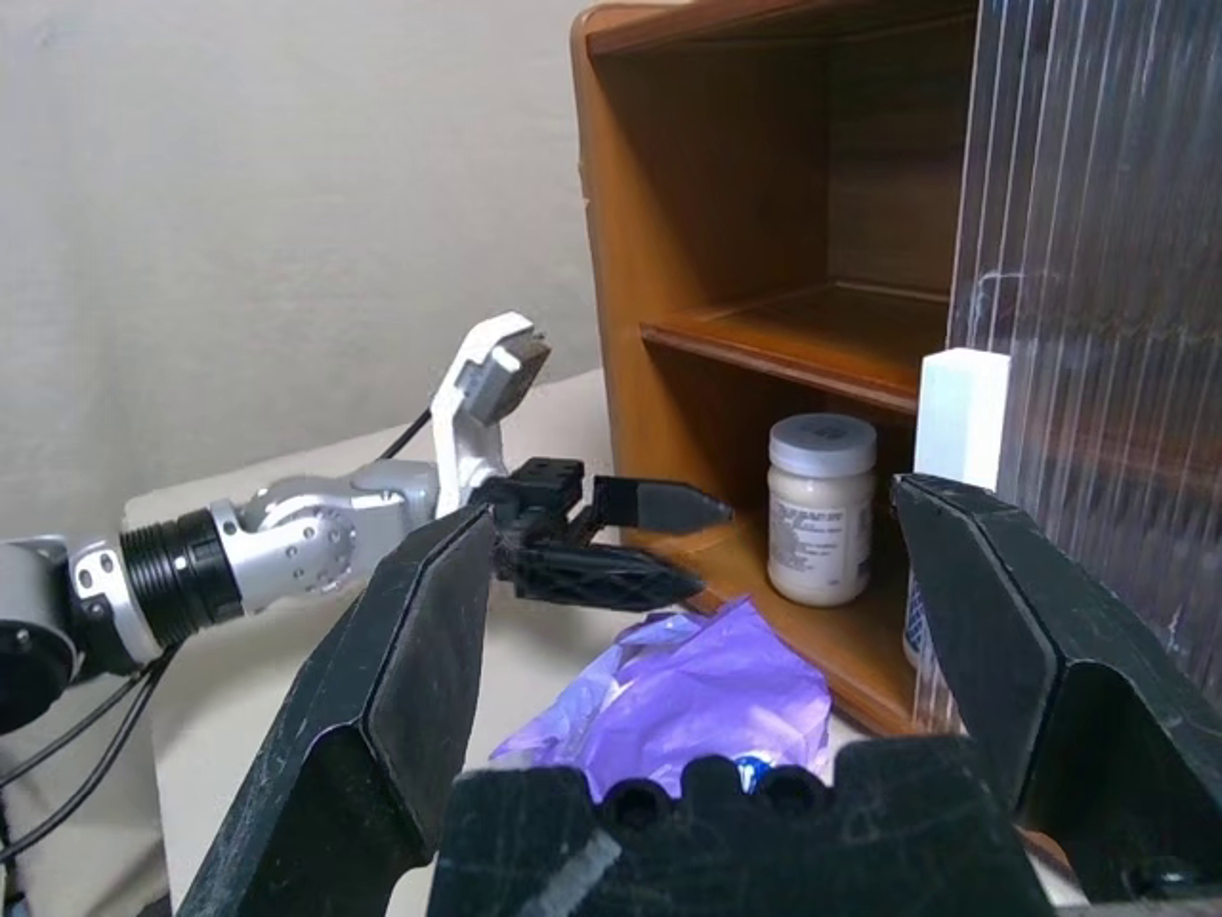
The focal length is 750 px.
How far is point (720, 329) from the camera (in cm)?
41.4
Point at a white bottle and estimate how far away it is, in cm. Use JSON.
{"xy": [821, 478], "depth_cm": 39.4}
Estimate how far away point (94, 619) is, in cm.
31.0
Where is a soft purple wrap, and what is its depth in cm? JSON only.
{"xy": [690, 686], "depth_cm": 28.1}
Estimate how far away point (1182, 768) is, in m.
0.057
